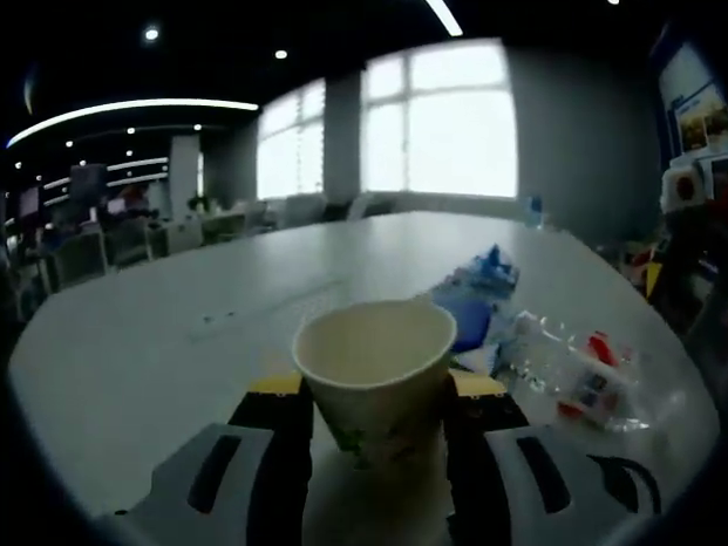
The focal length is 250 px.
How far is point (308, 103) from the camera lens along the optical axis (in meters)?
3.021

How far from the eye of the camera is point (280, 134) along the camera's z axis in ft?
11.477

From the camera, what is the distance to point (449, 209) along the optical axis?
2.303 m

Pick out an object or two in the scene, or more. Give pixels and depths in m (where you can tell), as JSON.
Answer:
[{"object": "blue packet", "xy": [477, 292], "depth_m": 0.313}, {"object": "clear plastic bottle", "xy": [577, 375]}, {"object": "white table", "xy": [167, 345]}, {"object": "paper cup", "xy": [374, 367], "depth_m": 0.126}]

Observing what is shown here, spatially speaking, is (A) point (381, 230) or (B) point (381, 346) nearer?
(B) point (381, 346)

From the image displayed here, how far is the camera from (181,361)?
18.5 cm

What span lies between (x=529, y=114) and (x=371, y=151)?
182.4 cm

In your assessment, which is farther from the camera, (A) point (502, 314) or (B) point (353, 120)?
(B) point (353, 120)

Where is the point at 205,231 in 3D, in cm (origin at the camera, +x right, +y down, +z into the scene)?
(-196.5, -50.0, 260.2)

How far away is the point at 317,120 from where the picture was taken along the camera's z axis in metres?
3.006

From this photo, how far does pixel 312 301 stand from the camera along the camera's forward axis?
0.331 meters

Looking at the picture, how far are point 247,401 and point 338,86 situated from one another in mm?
3635

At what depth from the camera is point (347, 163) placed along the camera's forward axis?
287.6cm

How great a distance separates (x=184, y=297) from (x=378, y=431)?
0.398 meters

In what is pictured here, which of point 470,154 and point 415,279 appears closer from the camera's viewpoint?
point 415,279

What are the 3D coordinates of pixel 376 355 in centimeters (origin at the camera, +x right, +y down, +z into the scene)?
(0.7, 4.4, 12.7)

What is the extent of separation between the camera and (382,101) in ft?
7.885

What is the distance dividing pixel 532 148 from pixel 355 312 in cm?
241.3
